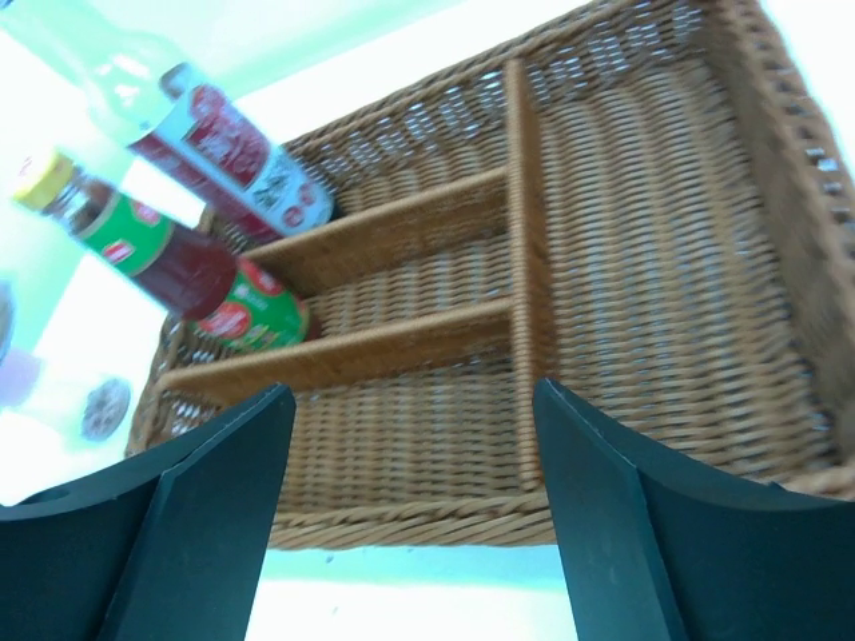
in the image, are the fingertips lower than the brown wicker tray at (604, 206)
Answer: yes
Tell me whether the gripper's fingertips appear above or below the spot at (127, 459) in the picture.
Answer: above
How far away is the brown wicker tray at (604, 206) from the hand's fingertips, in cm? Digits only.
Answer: 20.3
